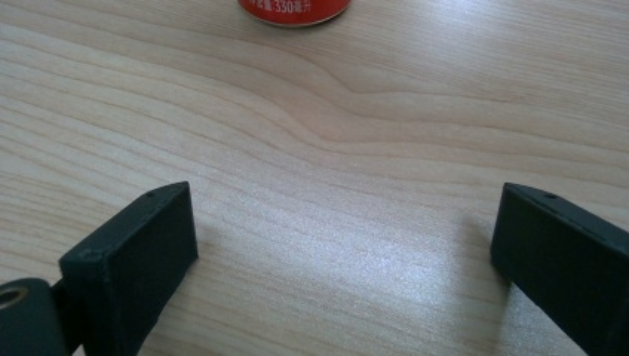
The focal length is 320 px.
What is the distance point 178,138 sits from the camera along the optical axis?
11.7cm

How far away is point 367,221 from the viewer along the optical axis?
0.103 meters

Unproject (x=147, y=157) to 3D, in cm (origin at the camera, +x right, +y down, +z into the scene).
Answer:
(-5.9, -0.7, 11.4)

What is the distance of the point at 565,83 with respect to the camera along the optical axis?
0.129 meters

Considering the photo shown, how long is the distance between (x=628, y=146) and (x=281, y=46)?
137mm

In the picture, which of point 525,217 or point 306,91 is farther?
point 306,91

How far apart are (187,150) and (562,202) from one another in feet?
0.362

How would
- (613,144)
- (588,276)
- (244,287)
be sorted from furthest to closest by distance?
1. (613,144)
2. (244,287)
3. (588,276)

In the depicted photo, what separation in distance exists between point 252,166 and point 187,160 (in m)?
0.023

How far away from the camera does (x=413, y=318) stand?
90 mm

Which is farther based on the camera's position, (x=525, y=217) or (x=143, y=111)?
(x=143, y=111)

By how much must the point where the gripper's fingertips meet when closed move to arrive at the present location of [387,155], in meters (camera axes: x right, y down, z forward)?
(0.017, -0.015, 0.002)

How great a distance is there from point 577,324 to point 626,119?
0.334ft

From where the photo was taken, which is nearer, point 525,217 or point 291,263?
point 525,217

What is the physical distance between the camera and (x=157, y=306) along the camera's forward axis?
0.070m

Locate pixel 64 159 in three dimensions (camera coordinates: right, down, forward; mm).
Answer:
(-89, -6, 114)

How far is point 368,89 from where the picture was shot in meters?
0.128

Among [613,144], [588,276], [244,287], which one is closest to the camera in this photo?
[588,276]

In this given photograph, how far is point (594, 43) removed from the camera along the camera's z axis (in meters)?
0.140

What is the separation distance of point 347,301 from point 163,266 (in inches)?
1.97

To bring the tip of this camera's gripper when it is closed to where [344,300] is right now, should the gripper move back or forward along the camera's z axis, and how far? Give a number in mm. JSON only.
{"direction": "back", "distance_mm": 20}

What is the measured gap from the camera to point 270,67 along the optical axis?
0.437 feet

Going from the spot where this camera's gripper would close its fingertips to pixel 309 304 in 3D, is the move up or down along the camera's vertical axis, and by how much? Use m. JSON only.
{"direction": "down", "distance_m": 0.030}

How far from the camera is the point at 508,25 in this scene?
5.71 inches

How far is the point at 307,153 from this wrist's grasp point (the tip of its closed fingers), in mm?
19

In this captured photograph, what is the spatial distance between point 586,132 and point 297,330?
0.409 ft

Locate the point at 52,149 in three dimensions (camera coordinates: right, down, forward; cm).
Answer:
(-9.4, -1.0, 11.6)
